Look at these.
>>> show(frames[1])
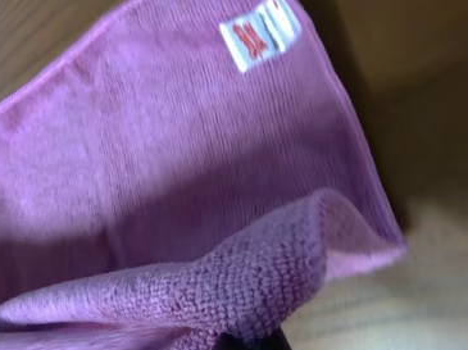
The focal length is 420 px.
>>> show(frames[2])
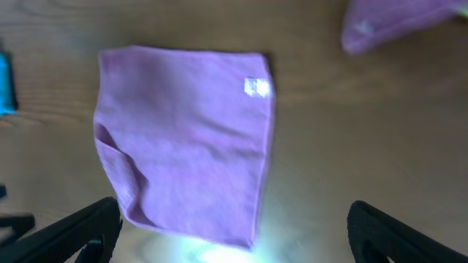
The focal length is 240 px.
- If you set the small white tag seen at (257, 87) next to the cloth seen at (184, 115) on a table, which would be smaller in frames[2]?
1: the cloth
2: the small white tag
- 2
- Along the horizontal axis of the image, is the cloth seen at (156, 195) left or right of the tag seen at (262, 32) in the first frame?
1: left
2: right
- 1
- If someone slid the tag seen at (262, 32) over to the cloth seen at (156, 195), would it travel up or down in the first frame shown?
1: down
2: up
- 1
